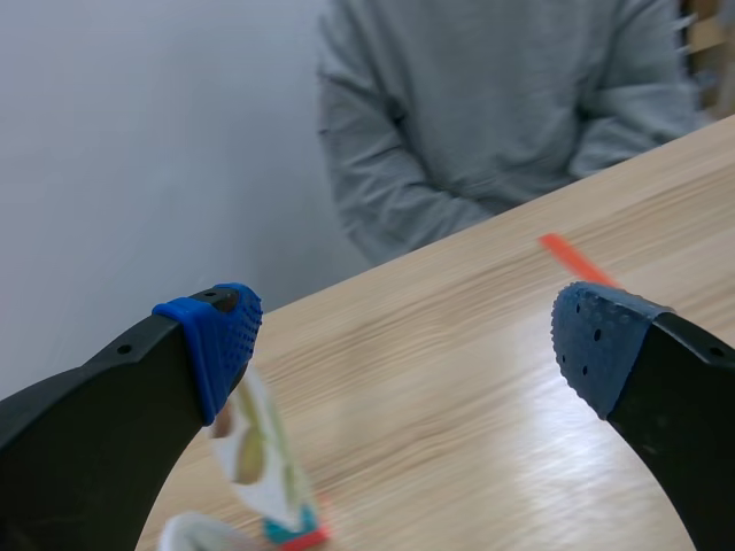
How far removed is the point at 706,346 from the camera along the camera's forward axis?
0.259 ft

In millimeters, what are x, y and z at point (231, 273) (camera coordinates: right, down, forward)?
(-276, -23, 889)

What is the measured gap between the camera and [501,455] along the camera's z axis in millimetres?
326

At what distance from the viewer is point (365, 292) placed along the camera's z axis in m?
0.494

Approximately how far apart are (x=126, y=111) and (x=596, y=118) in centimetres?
73.1

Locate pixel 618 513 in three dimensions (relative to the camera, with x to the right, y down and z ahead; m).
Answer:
(0.154, 0.143, 0.279)

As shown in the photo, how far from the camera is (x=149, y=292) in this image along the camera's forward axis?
82.5 cm

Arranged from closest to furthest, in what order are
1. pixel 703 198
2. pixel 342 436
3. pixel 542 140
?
1. pixel 342 436
2. pixel 703 198
3. pixel 542 140

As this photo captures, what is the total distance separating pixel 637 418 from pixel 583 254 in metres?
0.390

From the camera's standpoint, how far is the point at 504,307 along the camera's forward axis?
425 millimetres

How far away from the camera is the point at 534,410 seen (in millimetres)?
343

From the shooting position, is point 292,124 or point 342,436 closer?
point 342,436

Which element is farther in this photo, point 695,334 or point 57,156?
point 57,156

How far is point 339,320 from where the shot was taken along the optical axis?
18.63 inches

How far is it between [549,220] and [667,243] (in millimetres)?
115

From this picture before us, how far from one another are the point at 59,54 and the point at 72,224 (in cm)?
25.5

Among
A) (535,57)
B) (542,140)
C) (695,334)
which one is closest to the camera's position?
(695,334)

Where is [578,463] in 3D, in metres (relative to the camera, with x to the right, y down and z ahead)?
(0.142, 0.122, 0.307)

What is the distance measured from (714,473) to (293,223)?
869mm

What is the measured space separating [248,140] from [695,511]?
0.832 meters

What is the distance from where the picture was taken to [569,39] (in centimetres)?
60.0

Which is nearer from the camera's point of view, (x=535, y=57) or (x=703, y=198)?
(x=703, y=198)

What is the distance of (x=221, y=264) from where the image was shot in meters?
0.873
